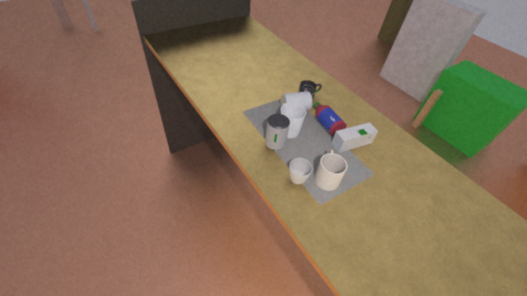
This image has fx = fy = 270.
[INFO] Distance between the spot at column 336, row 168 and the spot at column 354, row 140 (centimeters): 14.2 centimeters
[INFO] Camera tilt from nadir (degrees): 42 degrees
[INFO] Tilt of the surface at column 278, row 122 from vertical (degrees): 90 degrees
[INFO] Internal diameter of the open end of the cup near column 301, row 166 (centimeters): 6.7 centimeters
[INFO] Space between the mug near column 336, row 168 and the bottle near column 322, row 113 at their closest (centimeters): 11.3 centimeters
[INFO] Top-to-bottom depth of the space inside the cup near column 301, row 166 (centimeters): 5.1 centimeters
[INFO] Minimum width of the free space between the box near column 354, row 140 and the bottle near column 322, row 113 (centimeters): 2.3 centimeters
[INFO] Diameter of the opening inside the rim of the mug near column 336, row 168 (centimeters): 7.5 centimeters
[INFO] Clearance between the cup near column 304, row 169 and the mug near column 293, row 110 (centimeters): 13.8 centimeters
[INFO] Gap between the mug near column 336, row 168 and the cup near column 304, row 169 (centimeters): 1.9 centimeters
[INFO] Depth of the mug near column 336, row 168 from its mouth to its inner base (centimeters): 8.4 centimeters
